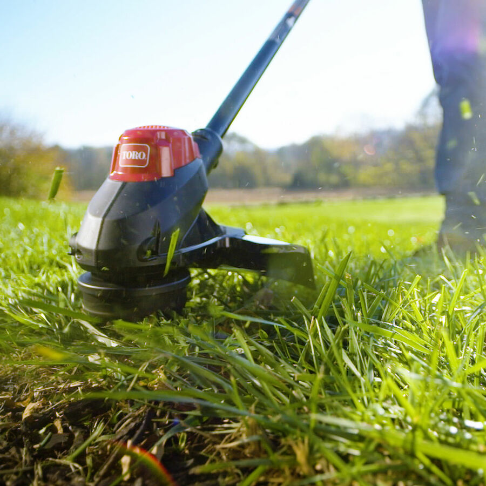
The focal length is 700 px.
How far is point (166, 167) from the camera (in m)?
0.622
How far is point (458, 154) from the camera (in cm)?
91.3
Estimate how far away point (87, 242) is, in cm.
60.4
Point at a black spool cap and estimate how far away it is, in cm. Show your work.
Location: (133, 296)
Edges: (83, 299), (186, 292)
Size in pixels = √((186 - 83)² + (299 - 292)²) = 103 px
Actual size ≈ 9.1 cm
Distance from the camera = focal length · actual size / size in pixels = 700 · 9.1 / 103 = 61.8 cm
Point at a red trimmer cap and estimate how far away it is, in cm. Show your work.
Location: (152, 153)
Edges: (112, 163), (195, 142)
Size in pixels = √((195 - 112)² + (163 - 142)²) = 86 px
Actual size ≈ 7.7 cm
Distance from the camera = focal length · actual size / size in pixels = 700 · 7.7 / 86 = 62.7 cm
